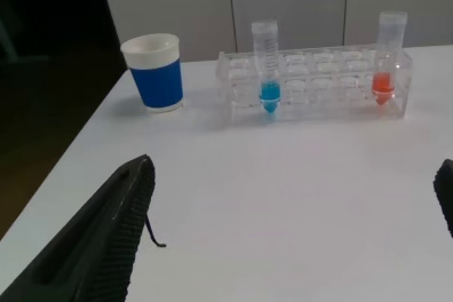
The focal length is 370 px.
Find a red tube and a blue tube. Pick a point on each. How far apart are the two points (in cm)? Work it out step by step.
Red tube: pixel (390, 57), depth ≈ 45.3 cm
Blue tube: pixel (267, 63), depth ≈ 46.0 cm
Difference in the image plane ≈ 15.2 cm
Depth difference = 46.0 - 45.3 = 0.7 cm
Straight-line distance = √(difference in the image plane² + depth difference²) = √(15.2² + 0.7²) = 15.2 cm
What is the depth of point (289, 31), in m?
1.346
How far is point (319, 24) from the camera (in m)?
1.331
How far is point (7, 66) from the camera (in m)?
2.847
